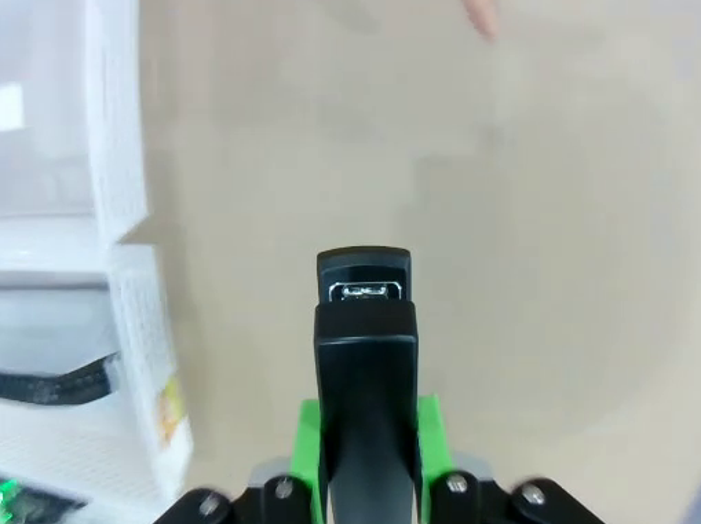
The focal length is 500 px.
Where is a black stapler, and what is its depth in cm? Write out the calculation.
Pixel: (367, 354)
Endpoints: (321, 408), (416, 405)
Size in the image = √((416 - 321)² + (408 - 405)²) = 95 px
Physical size ≈ 2.4 cm
Distance = focal length · physical size / size in the image = 500 · 2.4 / 95 = 12.6 cm
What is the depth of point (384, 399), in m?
0.124
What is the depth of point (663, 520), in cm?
41.3
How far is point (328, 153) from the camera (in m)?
0.307
